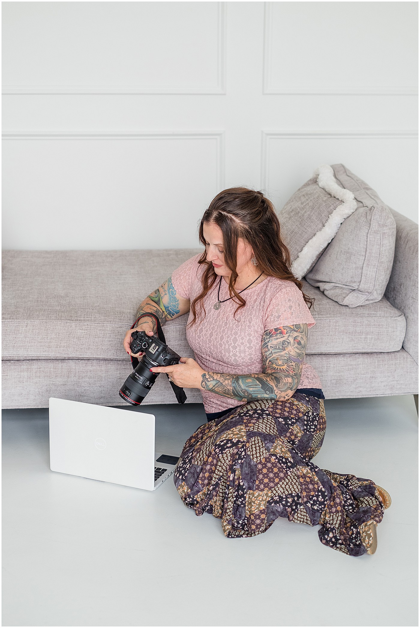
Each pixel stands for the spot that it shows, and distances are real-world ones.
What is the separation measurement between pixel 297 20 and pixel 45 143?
1407 millimetres

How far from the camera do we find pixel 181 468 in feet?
5.41

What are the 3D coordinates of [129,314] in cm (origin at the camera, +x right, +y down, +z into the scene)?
(-28, 0, 201)

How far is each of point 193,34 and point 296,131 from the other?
703mm

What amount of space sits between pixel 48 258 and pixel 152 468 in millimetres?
1362

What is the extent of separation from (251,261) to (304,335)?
27 cm

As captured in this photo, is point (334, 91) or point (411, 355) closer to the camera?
point (411, 355)

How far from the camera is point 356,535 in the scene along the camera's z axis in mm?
1494

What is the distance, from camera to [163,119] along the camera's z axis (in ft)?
9.71

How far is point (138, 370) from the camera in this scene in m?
1.71

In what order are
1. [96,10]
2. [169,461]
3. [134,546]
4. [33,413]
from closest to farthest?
[134,546] < [169,461] < [33,413] < [96,10]

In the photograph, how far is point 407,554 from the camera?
148 centimetres

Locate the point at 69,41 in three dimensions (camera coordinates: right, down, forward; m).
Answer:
(-0.68, -1.33, 2.82)

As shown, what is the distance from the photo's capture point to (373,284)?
6.88 feet

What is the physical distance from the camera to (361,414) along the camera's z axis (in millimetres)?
2316

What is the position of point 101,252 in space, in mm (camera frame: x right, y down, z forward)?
(-535, -302, 2854)

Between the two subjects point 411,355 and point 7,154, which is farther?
point 7,154

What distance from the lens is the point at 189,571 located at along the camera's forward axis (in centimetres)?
141

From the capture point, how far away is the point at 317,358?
2.07 metres

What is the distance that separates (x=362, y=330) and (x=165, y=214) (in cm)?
143

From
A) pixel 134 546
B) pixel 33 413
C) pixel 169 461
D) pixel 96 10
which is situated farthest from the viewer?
pixel 96 10

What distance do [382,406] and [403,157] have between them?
1.47m

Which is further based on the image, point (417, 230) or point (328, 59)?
point (328, 59)
